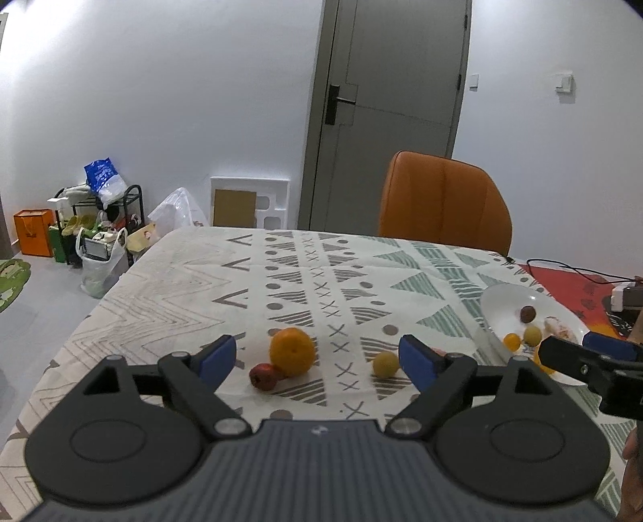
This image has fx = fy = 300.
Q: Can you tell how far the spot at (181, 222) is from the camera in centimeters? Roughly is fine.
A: 146 cm.
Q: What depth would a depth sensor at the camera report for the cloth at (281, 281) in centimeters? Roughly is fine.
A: 39 cm.
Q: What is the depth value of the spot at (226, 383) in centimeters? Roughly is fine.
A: 24 cm.
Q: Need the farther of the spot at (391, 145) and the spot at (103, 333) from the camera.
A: The spot at (391, 145).
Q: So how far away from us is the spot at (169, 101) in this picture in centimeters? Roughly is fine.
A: 136 cm.
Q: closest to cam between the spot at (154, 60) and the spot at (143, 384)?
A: The spot at (143, 384).
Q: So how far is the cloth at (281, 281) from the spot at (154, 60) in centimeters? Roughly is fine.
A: 172 cm.
